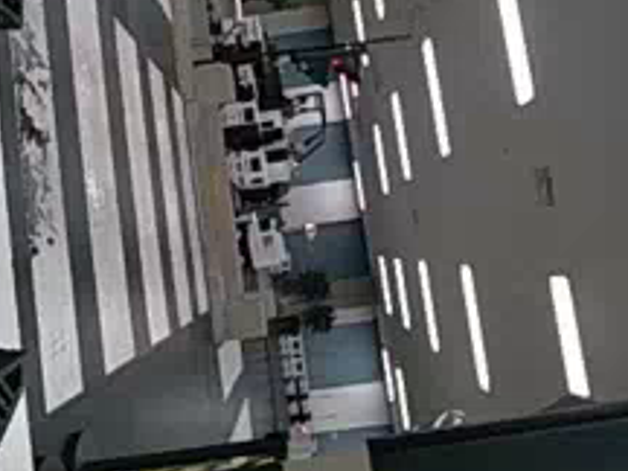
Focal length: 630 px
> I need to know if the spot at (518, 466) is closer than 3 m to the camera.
Yes
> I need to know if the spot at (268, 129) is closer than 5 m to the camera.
No
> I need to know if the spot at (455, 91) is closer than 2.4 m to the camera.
No
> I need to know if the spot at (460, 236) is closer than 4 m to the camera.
No
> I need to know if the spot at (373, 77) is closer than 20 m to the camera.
Yes
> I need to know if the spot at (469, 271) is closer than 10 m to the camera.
Yes
